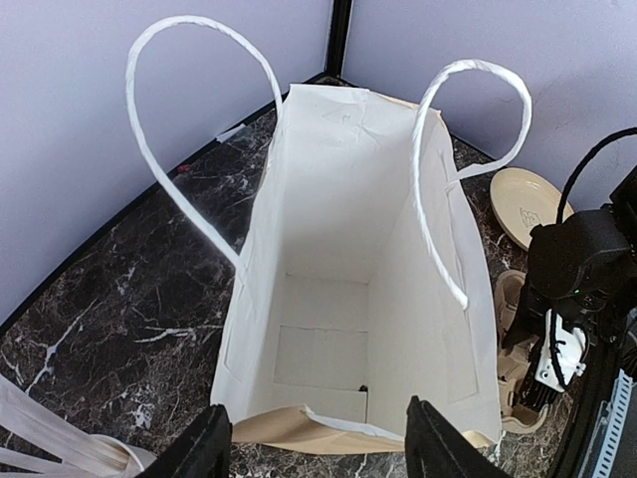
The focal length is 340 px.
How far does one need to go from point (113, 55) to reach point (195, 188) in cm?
23.9

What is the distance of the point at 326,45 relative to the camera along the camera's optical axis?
2.337 ft

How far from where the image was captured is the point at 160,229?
46.3cm

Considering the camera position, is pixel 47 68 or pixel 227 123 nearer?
pixel 47 68

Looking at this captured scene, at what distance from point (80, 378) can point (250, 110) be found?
0.550 metres

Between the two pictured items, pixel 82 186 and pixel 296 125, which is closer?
pixel 296 125

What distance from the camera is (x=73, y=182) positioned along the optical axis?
0.391 metres

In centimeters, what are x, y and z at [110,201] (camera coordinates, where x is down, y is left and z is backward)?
(-6.1, 31.0, -46.8)

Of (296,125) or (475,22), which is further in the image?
(475,22)

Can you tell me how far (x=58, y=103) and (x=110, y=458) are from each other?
0.390 metres

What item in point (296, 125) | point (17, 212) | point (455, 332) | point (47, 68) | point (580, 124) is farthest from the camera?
point (580, 124)

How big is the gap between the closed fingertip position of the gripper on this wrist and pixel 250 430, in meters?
0.030

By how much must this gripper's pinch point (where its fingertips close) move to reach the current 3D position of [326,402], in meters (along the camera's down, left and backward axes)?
(0.127, -0.016, -0.260)

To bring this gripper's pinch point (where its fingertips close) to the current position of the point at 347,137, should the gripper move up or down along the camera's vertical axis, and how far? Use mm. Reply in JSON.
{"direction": "up", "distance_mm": 133}

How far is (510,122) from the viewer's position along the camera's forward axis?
1.947ft

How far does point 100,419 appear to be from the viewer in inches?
12.29

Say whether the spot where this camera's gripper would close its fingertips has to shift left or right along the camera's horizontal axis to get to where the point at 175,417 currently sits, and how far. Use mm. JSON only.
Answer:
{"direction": "left", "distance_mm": 153}

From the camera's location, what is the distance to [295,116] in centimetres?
23.7

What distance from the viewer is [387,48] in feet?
2.169

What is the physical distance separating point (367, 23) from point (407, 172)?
565 mm

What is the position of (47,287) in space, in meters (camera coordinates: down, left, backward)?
(0.068, 0.384, -0.394)

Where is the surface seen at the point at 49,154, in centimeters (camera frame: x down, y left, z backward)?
(-10.9, 33.2, -33.7)

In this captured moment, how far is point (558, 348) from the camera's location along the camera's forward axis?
251 millimetres

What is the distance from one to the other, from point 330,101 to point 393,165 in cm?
7.9

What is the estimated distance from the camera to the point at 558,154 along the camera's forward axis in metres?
0.557

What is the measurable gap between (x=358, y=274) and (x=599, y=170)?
1.838 feet

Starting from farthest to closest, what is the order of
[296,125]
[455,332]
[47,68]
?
[47,68] → [296,125] → [455,332]
